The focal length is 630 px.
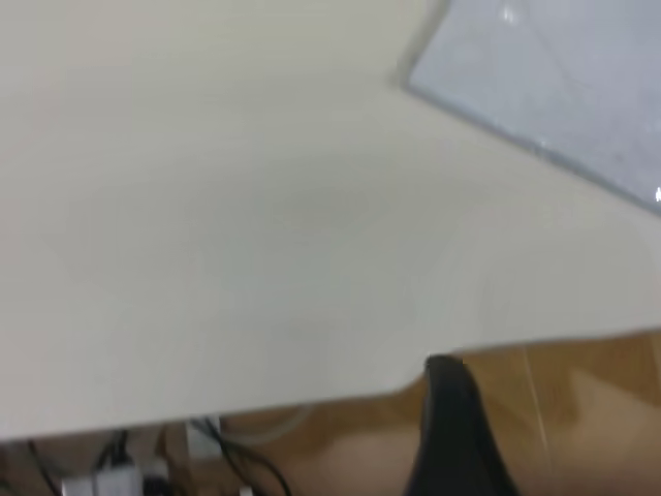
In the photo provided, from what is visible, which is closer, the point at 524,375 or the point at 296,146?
the point at 296,146

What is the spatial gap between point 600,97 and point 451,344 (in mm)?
235

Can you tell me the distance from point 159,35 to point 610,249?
393 millimetres

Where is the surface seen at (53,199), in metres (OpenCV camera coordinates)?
(-0.213, -0.042, 0.478)

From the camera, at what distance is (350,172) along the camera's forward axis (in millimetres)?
493

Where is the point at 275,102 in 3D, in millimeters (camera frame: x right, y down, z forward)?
(-50, -122, 506)

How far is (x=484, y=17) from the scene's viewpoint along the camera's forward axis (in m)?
0.53

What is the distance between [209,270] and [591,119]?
12.65 inches

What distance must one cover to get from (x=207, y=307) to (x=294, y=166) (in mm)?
128

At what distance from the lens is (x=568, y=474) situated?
4.510 feet

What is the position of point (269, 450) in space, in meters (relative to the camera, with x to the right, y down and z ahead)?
(-0.144, 0.410, 1.337)

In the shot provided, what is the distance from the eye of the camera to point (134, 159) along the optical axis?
48.9 cm

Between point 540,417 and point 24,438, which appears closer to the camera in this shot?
point 24,438

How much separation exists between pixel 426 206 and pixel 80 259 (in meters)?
0.26

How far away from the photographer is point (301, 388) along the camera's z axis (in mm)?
447

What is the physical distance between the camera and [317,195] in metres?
0.49

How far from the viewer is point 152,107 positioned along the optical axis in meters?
0.50

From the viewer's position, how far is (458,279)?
1.552 ft

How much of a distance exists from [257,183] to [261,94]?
76 mm

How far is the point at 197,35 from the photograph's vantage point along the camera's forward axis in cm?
51.9

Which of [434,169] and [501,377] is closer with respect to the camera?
[434,169]
